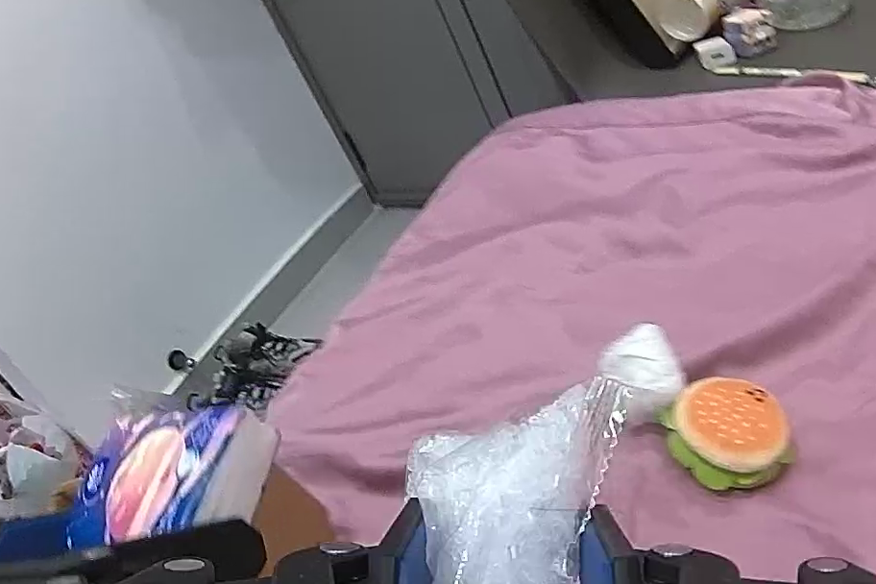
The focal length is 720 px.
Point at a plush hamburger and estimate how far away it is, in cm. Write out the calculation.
Pixel: (731, 438)
Edges: (691, 472), (770, 393)
Span in pixels = √((770 − 691)² + (472 − 393)²) = 112 px
Real span ≈ 5.3 cm
Distance = focal length × real span / span in pixels = 720 × 5.3 / 112 = 34.1 cm
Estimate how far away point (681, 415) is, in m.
0.334
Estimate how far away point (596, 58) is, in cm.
76.4
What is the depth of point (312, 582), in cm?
8.6
